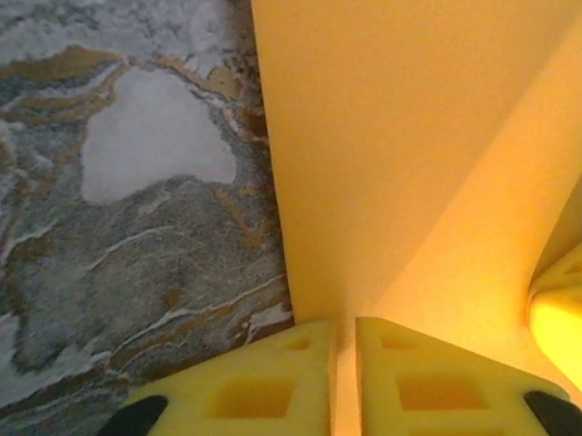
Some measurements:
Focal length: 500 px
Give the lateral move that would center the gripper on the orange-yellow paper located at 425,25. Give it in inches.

Should be 0.6 in right.

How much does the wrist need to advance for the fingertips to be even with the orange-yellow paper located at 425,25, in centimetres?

Looks like 2.4 cm.

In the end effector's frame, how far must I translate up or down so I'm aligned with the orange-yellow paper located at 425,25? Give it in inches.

It's 2.2 in up.

